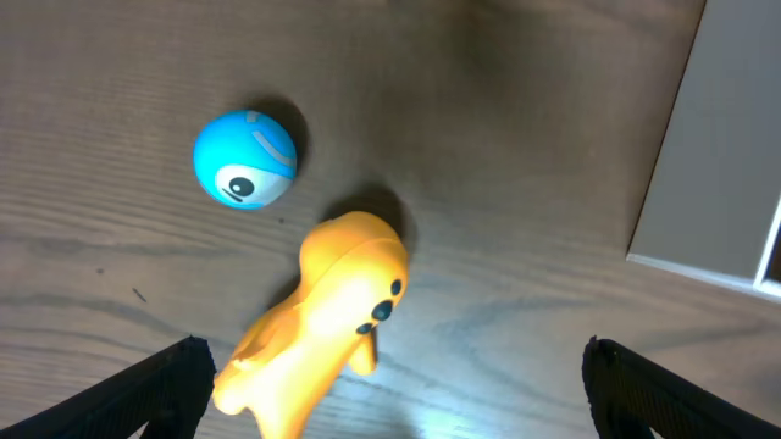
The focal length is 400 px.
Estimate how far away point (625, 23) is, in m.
0.259
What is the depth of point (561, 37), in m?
0.261
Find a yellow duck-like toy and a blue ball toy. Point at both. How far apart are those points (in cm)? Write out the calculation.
Yellow duck-like toy: pixel (310, 337), depth ~ 20.9 cm
Blue ball toy: pixel (245, 150), depth ~ 21.6 cm
Difference in the image plane ~ 10.6 cm
Depth difference = 21.6 - 20.9 = 0.7 cm
Total distance = sqrt(difference in the image plane**2 + depth difference**2) = sqrt(10.6**2 + 0.7**2) = 10.6 cm
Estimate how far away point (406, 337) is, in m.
0.272
